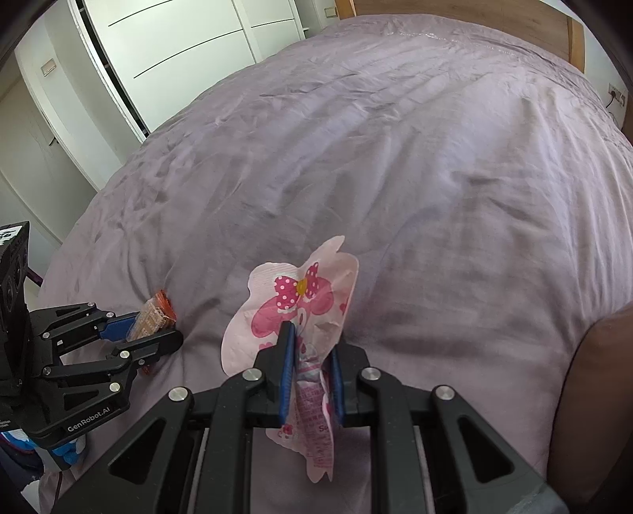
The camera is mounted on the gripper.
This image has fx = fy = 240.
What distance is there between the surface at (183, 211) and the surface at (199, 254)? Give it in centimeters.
Approximately 6.0 centimeters.
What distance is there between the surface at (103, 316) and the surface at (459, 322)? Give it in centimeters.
Approximately 23.0 centimeters.
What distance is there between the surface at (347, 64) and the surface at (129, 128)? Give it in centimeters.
Approximately 80.9 centimeters.
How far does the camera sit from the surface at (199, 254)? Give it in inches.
Around 6.1 inches.
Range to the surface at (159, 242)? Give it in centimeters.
I'd say 17.7 centimeters.
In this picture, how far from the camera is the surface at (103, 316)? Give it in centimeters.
The depth is 13.4 centimeters.
